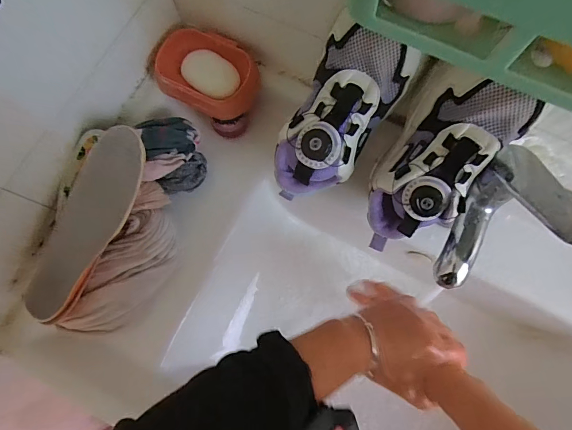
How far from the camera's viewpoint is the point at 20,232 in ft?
1.345

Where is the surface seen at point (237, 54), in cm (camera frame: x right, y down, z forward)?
(-6.0, -19.8, 46.0)

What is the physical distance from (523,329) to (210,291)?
438 millimetres

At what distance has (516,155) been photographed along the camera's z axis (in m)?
0.349

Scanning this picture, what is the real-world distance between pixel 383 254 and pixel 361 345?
0.823 ft

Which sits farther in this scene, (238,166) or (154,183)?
(238,166)

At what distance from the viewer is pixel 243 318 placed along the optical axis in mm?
509

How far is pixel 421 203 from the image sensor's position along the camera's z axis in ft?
1.092

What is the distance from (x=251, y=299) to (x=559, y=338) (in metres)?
0.413

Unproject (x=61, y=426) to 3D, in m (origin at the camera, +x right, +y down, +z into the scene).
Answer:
(-0.428, 0.402, 0.709)

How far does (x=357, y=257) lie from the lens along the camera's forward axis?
23.06 inches

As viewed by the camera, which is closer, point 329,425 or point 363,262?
point 329,425

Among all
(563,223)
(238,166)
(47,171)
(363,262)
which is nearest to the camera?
(563,223)

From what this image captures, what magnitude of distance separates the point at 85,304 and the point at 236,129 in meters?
0.274

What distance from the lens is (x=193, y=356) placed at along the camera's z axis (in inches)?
18.50

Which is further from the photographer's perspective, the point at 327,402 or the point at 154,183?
the point at 154,183

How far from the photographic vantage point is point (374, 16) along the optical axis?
0.598ft

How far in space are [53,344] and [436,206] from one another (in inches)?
17.21

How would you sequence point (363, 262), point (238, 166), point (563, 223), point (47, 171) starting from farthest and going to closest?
point (363, 262) → point (238, 166) → point (47, 171) → point (563, 223)

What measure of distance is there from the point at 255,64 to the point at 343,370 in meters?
0.371

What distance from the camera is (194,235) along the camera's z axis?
0.471 meters

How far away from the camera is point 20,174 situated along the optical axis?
373 mm

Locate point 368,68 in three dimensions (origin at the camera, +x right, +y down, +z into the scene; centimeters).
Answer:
(7.0, -12.4, 31.5)
